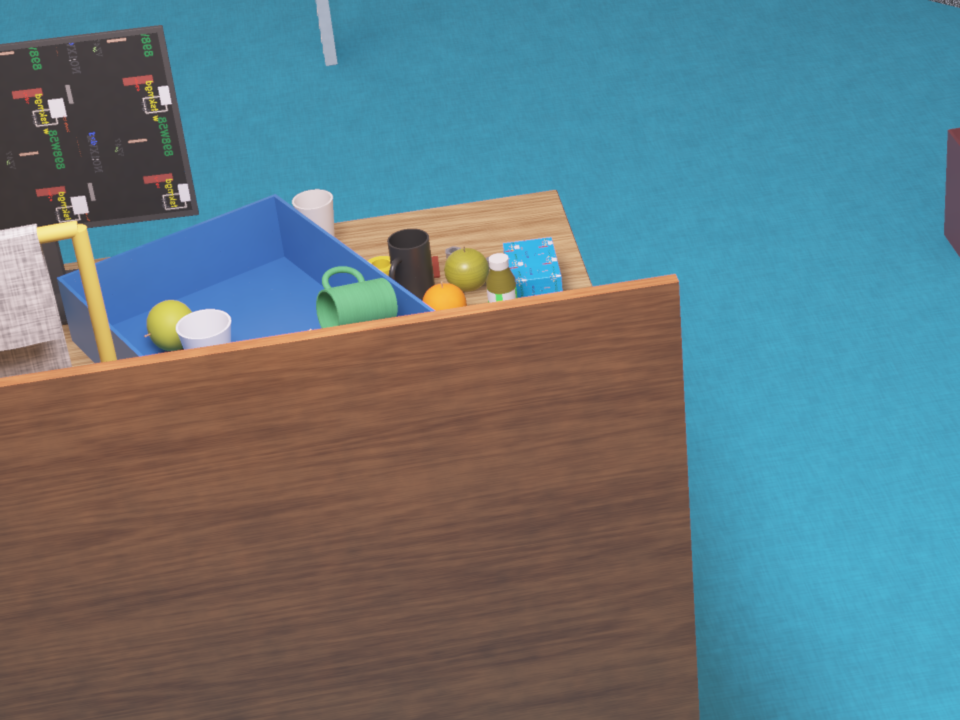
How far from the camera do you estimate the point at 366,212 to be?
482.8cm

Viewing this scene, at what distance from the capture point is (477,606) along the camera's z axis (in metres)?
2.714

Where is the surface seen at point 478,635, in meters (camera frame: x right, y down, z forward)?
(-0.002, 0.377, 2.742)

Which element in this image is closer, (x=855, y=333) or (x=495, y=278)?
(x=495, y=278)

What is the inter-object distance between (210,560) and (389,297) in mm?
581

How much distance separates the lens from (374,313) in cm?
300.5

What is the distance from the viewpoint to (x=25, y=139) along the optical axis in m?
3.202

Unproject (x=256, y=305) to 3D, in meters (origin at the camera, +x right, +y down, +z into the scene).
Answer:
(-0.367, -0.089, 3.289)

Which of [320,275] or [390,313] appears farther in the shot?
[320,275]

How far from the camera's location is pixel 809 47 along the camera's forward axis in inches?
211.23

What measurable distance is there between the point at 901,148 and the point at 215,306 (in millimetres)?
2163

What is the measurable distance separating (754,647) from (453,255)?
2.782 feet

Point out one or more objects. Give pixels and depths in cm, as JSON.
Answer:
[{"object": "box", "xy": [534, 266], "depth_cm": 319.4}]

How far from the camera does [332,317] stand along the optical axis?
9.983 feet

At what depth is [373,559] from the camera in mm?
2647

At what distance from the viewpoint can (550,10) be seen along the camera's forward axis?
5733 millimetres

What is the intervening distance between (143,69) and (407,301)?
0.566 m

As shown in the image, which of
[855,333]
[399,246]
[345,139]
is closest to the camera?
[399,246]
